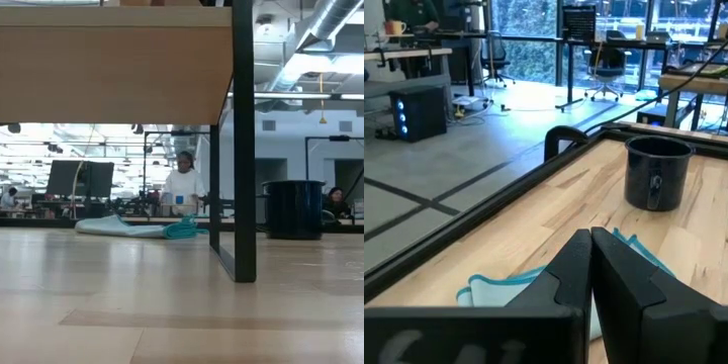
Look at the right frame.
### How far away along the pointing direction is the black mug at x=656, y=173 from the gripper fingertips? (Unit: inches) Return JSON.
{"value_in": 13.8}

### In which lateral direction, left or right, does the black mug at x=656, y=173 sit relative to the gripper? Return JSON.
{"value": "right"}

